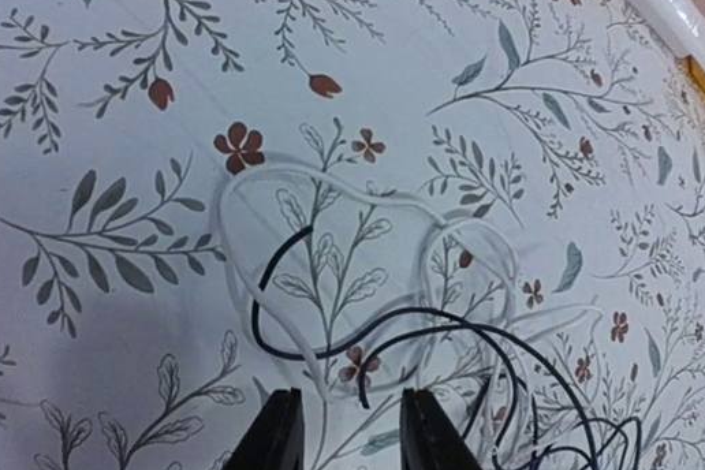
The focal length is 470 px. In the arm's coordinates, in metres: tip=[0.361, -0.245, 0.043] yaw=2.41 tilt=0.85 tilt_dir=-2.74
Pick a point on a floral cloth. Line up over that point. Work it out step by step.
Floral cloth: pixel (150, 28)
Spot straight below the gripper: (291, 382)
Offset right in the image ≈ -0.054 m
Offset up in the image ≈ 0.110 m
Image right, in the arm's axes = (cos(yaw), sin(yaw)) = (cos(2.41), sin(2.41)) = (-0.744, 0.668)
Image up, in the arm's axes = (-sin(yaw), cos(yaw)) = (-0.668, -0.744)
Move = offset right × image right + offset up × image up = -0.054 × (-0.744, 0.668) + 0.110 × (-0.668, -0.744) = (-0.033, -0.118) m
Target = tip + move = (0.361, -0.245) + (-0.033, -0.118) = (0.328, -0.363) m
Distance to move = √((-0.033)² + (-0.118)²) = 0.123 m
Already lined up (within 0.02 m)? 0.123 ≥ 0.02, so no
